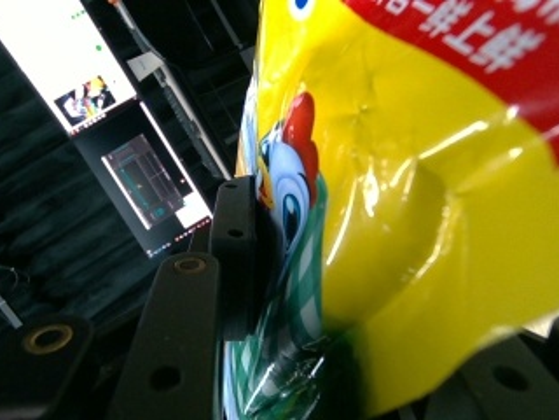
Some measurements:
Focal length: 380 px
Which one is deeper in the image, the spot at (x=27, y=42) or the spot at (x=254, y=321)? -> Between the spot at (x=254, y=321) and the spot at (x=27, y=42), the one lying at greater depth is the spot at (x=27, y=42).
what depth is the spot at (x=69, y=228) at
Give it in cm. No need to be exact. -> The camera is separated from the spot at (x=69, y=228) by 208 cm.
checking depth order, the spot at (x=126, y=193) or the spot at (x=98, y=300) nearer the camera? -> Checking the spot at (x=126, y=193) against the spot at (x=98, y=300), the one with less depth is the spot at (x=126, y=193).
How far does the spot at (x=98, y=300) sit from the spot at (x=77, y=179)? Give it in cm. No need to be exact. -> A string stretched from the spot at (x=77, y=179) to the spot at (x=98, y=300) would measure 70 cm.
what is distance of the spot at (x=77, y=179) to the camera
Give it in cm. No need to be exact. -> The photo places the spot at (x=77, y=179) at a depth of 206 cm.
How much distance separates the camera from the spot at (x=82, y=44)? Give it in cm. No need to be exact. -> Measured from the camera, the spot at (x=82, y=44) is 162 cm away.
